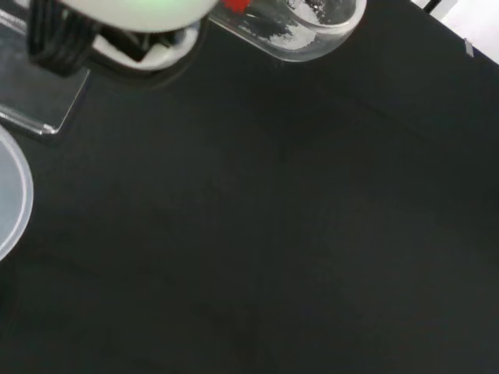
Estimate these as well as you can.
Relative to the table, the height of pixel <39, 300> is 0.0 cm.
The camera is 37.7 cm above the table.
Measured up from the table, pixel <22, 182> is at 14.7 cm.
